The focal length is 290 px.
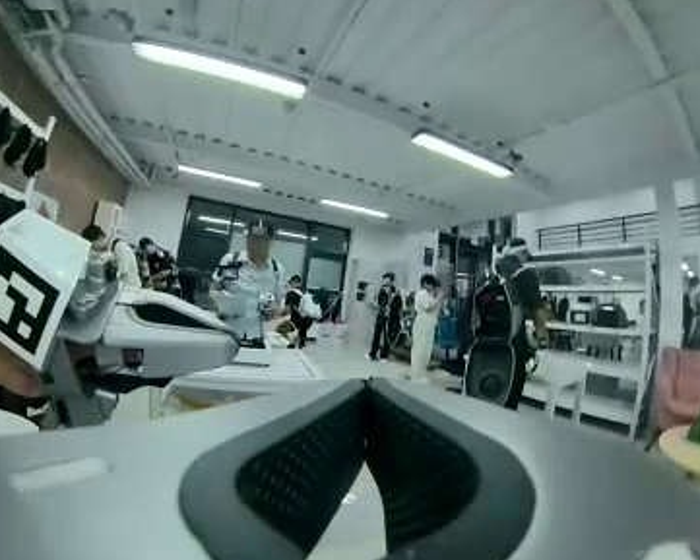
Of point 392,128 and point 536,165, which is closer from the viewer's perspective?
point 392,128

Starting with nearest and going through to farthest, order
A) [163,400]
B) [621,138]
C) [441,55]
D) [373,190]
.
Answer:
[163,400]
[441,55]
[621,138]
[373,190]

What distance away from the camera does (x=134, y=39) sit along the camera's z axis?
46.31 inches

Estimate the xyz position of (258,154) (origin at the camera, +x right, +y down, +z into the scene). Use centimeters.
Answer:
(-125.5, -166.7, 362.1)

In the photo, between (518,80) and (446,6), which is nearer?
(446,6)

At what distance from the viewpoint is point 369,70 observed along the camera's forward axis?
185.3cm

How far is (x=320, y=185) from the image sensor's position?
4.022 m

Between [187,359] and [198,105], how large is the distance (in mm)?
3349

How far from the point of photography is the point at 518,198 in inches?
149.53

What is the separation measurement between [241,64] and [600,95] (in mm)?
2630

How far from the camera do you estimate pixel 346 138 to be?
2.977m

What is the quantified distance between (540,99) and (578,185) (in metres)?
1.866

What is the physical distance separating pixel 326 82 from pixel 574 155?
106.42 inches

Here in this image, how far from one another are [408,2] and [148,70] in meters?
2.357

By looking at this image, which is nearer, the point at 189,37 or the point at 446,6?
the point at 446,6

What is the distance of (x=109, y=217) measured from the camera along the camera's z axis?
3447 mm

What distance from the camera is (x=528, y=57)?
138.1 cm

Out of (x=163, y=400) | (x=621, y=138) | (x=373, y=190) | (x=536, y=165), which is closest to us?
(x=163, y=400)

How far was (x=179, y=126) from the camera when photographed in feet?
9.963

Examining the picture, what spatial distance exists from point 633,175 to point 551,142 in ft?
3.846

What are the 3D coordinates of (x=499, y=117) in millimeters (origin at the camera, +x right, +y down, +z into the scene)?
(1331, -1430, 2141)

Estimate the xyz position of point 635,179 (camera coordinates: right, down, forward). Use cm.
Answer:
(316.3, -101.1, 225.1)

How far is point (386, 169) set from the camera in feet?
12.030
